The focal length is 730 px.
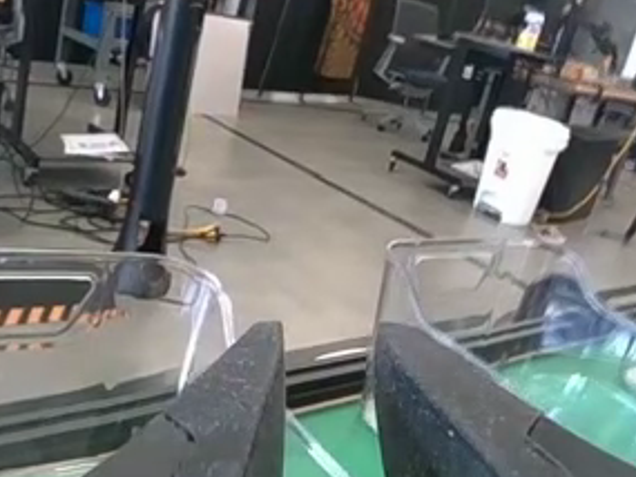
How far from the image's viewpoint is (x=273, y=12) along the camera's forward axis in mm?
5818

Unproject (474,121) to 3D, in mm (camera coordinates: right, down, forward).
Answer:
(1025, -778, 4865)

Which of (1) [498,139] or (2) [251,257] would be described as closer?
(2) [251,257]

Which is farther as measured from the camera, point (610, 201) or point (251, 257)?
point (610, 201)

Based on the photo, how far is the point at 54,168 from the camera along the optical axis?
308.7 centimetres

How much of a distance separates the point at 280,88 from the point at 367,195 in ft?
7.443

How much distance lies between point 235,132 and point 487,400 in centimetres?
491.0

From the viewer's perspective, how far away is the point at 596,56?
5.222 meters

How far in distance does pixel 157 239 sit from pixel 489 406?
2.416 m

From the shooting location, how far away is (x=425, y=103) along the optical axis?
600.7 centimetres

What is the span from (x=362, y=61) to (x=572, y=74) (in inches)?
94.13

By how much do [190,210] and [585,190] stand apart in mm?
2590

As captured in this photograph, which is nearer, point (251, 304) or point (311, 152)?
point (251, 304)

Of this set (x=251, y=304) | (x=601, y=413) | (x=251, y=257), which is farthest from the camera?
(x=251, y=257)

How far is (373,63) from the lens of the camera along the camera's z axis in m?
6.571

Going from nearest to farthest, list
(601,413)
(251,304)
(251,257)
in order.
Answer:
(601,413)
(251,304)
(251,257)

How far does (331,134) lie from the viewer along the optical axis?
17.904 ft

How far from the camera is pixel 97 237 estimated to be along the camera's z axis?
2.652 metres

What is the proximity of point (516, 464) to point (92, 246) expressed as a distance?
2635 mm

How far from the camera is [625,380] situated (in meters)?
0.584

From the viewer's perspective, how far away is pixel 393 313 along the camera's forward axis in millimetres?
430

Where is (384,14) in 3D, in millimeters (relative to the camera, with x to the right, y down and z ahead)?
(578, -1975, 6389)

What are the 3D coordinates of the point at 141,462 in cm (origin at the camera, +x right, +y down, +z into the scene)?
(-1.6, 2.0, 6.4)
